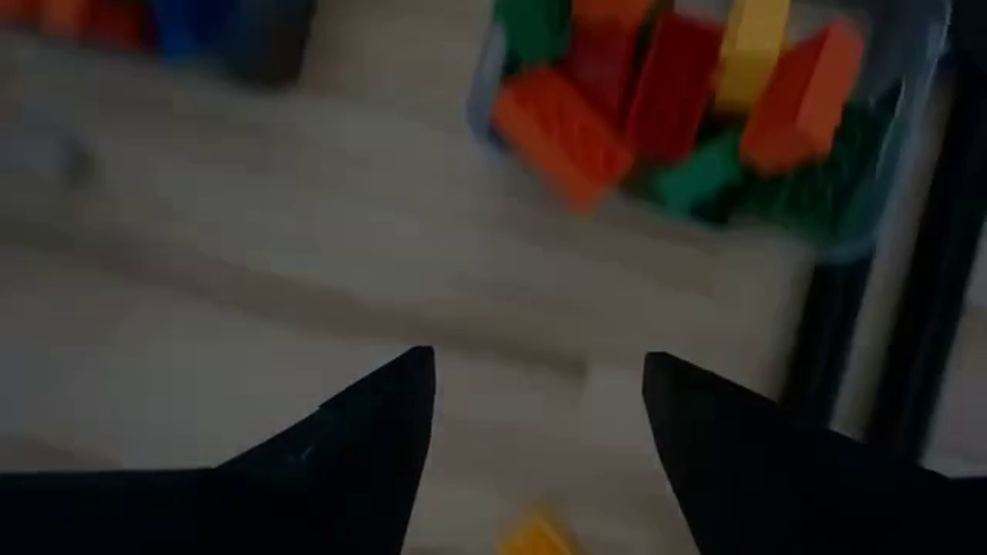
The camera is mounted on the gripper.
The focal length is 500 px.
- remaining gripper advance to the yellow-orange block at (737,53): 14.6 cm
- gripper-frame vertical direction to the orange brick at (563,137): Up
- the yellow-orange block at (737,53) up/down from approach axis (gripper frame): 7.3 cm up
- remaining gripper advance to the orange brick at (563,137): 14.1 cm
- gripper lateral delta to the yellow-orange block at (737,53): 9.5 cm to the right
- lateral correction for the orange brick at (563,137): Right
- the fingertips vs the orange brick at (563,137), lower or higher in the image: Lower
